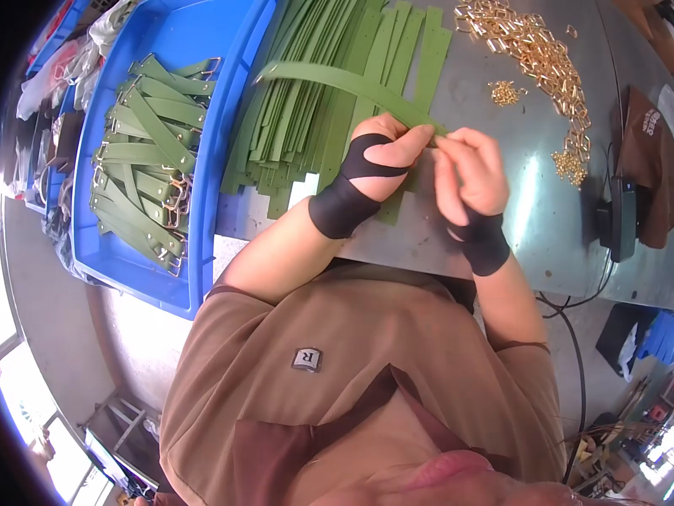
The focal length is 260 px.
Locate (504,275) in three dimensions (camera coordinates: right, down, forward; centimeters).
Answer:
(19.5, 2.7, 25.7)

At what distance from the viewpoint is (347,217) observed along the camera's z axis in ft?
0.868

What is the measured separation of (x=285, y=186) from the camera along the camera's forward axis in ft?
1.067

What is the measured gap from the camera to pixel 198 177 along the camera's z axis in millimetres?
258

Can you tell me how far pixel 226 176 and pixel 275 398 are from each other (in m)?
0.272

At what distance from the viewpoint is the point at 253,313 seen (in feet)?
0.874

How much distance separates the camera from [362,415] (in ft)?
0.576

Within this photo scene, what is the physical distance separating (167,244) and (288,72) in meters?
0.279

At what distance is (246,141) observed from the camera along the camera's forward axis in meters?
0.291

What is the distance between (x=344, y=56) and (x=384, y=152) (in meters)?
0.187

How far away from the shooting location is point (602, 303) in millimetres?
1044

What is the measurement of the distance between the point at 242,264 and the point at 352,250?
0.144 meters

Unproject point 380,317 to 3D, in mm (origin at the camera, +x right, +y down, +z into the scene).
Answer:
(50, 76, 292)

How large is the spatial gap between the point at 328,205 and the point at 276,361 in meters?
0.157

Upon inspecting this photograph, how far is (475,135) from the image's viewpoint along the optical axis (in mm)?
212

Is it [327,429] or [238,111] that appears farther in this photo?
[238,111]

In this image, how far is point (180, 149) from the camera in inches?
10.61

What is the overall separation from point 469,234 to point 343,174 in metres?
0.151

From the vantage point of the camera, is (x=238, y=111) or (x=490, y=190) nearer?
(x=490, y=190)

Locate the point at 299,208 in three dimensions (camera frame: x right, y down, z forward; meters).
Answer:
(-0.042, -0.048, 0.281)

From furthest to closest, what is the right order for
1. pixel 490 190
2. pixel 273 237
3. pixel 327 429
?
1. pixel 273 237
2. pixel 490 190
3. pixel 327 429

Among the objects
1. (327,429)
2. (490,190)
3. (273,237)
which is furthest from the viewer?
(273,237)
